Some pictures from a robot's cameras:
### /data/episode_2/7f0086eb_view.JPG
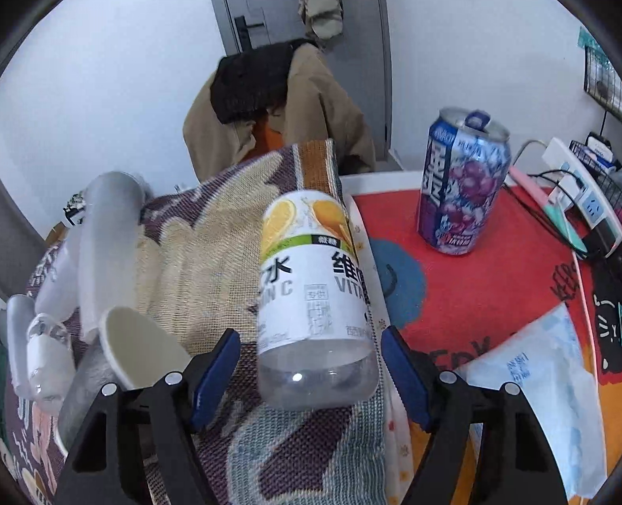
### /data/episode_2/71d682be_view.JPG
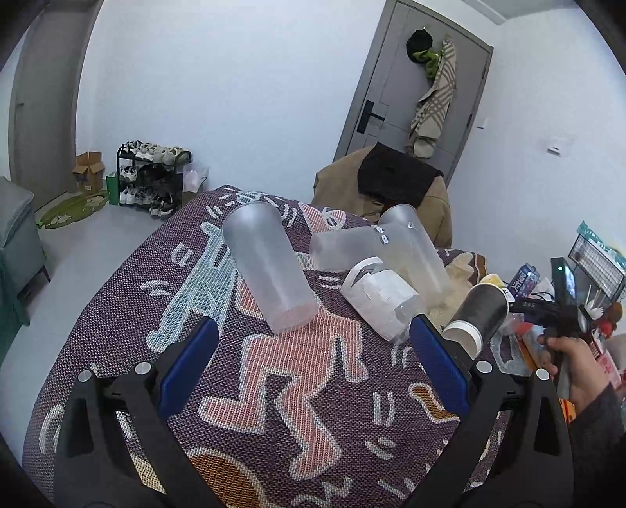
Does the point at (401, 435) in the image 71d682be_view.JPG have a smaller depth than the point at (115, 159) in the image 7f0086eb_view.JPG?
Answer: yes
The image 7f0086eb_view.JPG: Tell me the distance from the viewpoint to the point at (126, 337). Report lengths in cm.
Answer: 9.7 centimetres
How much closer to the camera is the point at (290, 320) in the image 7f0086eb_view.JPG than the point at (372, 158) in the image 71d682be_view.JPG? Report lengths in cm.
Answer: 82.2 centimetres
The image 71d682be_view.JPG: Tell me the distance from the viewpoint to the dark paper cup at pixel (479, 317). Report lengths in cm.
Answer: 26.2 centimetres
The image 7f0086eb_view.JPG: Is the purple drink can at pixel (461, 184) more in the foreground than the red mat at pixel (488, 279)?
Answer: yes
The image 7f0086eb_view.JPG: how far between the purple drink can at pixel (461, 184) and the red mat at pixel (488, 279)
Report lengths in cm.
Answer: 9.3 centimetres
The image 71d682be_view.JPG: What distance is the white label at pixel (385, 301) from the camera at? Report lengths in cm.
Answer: 26.4 centimetres
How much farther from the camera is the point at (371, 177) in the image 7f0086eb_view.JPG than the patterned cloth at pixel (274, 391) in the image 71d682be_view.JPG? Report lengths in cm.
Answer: 8.8 centimetres
